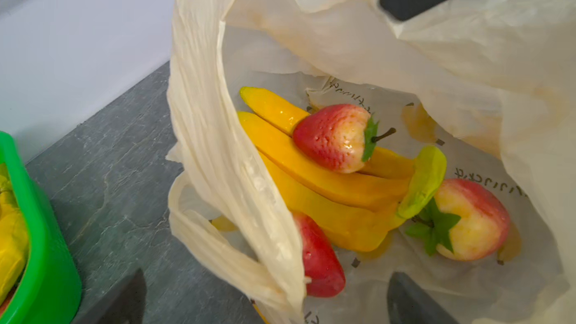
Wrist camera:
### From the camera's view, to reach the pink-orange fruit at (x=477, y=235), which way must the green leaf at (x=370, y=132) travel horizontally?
right

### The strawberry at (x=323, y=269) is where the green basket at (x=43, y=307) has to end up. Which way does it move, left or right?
right

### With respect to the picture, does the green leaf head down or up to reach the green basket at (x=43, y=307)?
down

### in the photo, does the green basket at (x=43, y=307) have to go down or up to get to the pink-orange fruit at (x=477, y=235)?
up

